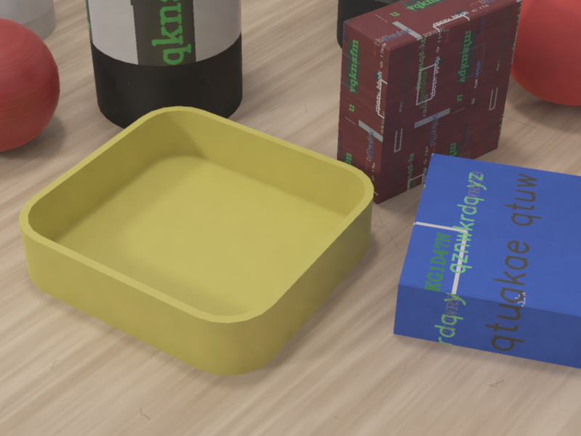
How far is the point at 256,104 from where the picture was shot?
54.9cm

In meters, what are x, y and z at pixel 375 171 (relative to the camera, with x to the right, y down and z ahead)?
(0.038, -0.021, 0.474)

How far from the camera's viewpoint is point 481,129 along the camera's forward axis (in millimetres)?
502

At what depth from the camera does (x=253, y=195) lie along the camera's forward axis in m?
0.484

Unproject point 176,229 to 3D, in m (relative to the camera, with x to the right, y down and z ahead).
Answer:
(-0.050, 0.005, 0.464)

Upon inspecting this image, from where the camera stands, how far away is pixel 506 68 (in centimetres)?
48.9

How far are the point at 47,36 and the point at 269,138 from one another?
0.191 metres

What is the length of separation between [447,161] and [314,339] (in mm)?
104

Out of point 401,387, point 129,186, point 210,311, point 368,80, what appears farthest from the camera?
point 129,186

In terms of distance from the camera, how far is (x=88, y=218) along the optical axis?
46.9 cm

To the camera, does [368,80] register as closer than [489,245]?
No

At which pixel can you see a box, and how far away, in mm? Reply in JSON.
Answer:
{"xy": [423, 86], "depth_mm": 459}

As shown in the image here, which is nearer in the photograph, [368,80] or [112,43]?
[368,80]

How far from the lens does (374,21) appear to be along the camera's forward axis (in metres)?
0.451

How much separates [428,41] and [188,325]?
158 mm

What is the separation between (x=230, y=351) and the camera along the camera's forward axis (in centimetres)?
39.3

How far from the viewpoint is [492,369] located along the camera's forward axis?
0.405 m

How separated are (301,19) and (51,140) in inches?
7.01
